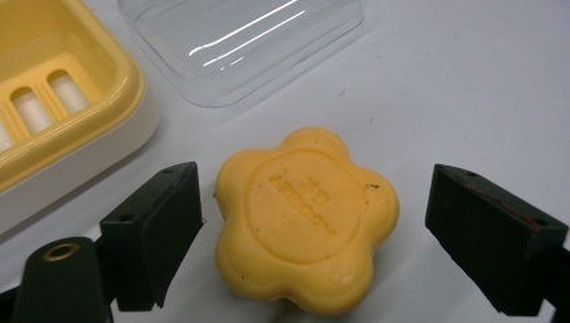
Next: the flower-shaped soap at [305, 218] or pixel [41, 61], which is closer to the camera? That's the flower-shaped soap at [305, 218].
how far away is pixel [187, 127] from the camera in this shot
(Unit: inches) Estimated at 5.7 inches.
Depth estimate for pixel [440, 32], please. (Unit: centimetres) 17.8 centimetres, roughly.
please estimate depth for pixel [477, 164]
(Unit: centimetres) Around 13.8 centimetres.
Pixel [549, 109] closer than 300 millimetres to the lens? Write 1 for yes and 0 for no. 1
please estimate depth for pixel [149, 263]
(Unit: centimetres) Maybe 6.4 centimetres.
